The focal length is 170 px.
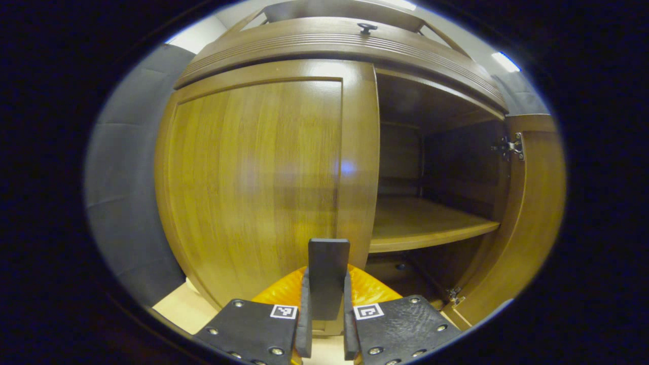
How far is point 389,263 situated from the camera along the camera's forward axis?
0.498m

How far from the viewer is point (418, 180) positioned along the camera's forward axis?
516 mm

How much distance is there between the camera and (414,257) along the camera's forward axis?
0.479 meters

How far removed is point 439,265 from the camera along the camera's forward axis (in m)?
0.330

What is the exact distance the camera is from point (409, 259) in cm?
49.5

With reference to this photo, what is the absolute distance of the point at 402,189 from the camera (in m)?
0.523
